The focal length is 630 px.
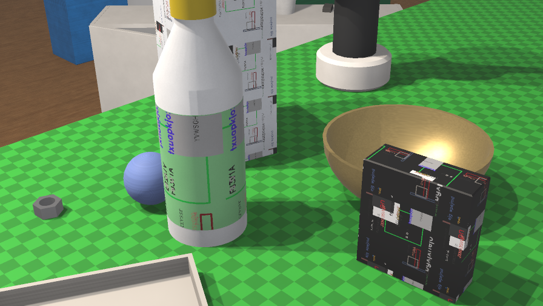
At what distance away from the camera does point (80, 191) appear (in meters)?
0.533

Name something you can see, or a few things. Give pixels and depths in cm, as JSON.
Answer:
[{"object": "box", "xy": [421, 220], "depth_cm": 39.8}, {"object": "bottle", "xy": [200, 129], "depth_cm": 41.8}, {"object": "ball", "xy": [145, 178], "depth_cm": 48.8}, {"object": "nut", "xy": [48, 206], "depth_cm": 49.4}]

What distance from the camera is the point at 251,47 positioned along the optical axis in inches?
20.80

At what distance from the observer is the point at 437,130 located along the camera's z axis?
0.554 metres

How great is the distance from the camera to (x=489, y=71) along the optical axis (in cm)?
76.9

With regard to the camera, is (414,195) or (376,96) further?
(376,96)

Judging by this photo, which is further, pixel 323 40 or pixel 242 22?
pixel 323 40

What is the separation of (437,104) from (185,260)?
14.71 inches

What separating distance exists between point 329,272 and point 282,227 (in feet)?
0.207

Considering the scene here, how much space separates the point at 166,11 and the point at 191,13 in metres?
0.164

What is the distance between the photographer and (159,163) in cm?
49.5

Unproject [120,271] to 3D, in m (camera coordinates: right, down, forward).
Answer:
(-0.100, 0.078, 0.417)

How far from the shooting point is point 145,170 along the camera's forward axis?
1.604 feet

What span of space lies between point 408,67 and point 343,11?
0.453 feet

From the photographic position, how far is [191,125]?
416 millimetres

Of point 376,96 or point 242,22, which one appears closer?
point 242,22

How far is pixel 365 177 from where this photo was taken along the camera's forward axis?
41.4cm

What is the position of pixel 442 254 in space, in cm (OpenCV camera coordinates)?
(10.8, 6.4, 39.8)
